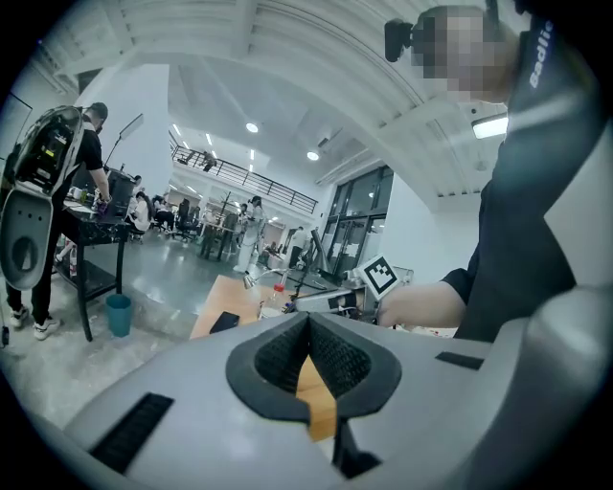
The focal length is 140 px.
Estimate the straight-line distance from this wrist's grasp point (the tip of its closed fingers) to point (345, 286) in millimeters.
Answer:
192

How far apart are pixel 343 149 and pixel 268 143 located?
2728 millimetres

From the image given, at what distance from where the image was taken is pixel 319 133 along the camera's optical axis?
3.814 m

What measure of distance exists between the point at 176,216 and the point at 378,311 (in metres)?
4.784

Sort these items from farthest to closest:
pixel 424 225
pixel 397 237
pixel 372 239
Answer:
pixel 372 239 → pixel 397 237 → pixel 424 225

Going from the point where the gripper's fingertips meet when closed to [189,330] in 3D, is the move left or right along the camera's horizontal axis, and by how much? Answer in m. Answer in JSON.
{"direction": "left", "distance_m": 1.014}

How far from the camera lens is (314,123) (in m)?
3.499

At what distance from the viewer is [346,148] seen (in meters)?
4.080

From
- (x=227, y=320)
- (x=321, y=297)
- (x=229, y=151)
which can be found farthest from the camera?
(x=229, y=151)

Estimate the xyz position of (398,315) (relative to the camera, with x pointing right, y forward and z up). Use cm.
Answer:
(16.3, 21.6, -12.8)

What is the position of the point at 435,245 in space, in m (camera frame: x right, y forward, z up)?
(2.327, 2.123, -0.040)

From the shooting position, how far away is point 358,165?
429.6cm

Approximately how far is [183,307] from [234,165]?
5.393 m

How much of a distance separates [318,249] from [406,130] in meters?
1.734

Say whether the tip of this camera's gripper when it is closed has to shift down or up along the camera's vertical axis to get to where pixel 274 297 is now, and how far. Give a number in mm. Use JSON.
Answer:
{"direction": "down", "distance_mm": 120}

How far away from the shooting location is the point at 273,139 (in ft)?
14.611

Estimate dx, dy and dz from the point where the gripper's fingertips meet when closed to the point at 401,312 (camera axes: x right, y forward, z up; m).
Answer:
(0.159, 0.104, -0.069)

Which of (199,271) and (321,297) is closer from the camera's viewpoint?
(321,297)

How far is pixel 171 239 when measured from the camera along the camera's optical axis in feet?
9.883

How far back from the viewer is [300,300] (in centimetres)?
24.7

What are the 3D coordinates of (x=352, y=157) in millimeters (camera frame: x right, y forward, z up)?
(1443, 4054, 2711)

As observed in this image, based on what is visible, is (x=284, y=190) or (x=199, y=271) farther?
(x=284, y=190)

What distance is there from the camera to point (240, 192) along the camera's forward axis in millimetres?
5070

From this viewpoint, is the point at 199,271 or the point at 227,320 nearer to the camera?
the point at 227,320

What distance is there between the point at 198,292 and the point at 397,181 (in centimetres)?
456.0

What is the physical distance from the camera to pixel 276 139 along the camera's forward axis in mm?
4423

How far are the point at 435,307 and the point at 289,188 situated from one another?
19.835 ft
